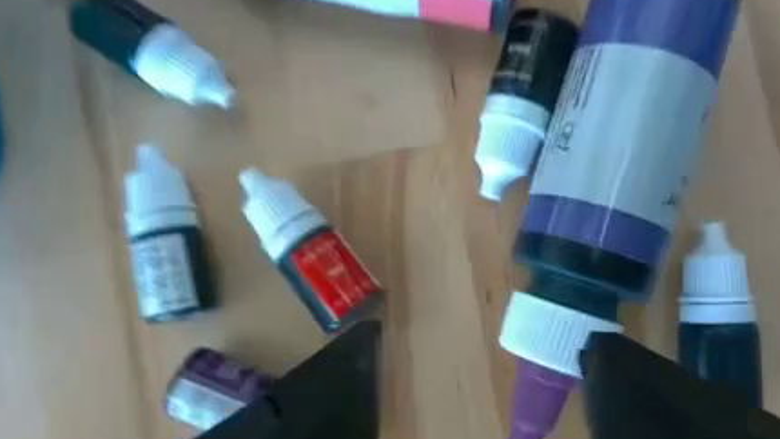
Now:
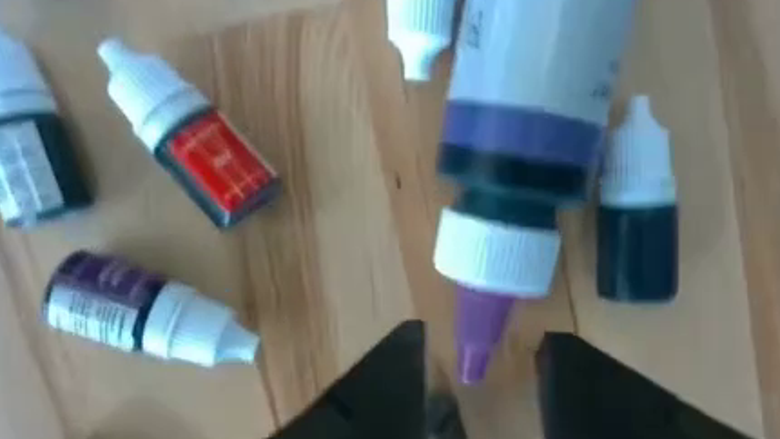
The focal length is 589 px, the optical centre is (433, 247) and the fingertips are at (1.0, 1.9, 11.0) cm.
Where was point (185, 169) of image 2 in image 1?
[303, 278]
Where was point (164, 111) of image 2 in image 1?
[289, 228]
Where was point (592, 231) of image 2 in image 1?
[673, 347]
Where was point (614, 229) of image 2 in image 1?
[695, 346]
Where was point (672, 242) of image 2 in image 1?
[754, 359]
